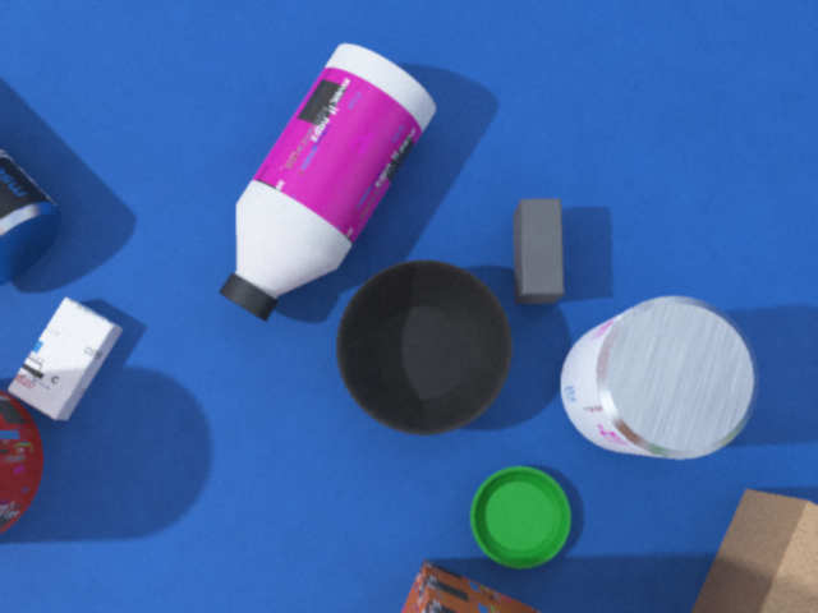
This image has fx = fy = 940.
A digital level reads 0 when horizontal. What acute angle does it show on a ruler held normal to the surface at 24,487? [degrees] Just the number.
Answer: 0
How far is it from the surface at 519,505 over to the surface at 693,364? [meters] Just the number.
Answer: 0.15
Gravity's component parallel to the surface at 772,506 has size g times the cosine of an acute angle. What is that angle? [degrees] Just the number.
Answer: 0
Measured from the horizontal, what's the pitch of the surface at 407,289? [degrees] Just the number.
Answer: 53
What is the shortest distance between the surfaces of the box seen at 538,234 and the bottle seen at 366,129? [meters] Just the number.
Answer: 0.07
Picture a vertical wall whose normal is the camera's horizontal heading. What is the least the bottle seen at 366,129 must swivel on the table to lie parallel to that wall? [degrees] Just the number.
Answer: 59
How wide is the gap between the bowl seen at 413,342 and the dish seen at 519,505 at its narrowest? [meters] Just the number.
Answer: 0.04
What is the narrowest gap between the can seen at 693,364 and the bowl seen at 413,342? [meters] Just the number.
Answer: 0.03
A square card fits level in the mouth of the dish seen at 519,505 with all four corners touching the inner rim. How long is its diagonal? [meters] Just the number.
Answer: 0.05
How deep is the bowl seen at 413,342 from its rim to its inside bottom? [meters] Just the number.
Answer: 0.04
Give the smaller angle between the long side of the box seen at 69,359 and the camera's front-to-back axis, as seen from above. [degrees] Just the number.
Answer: 30
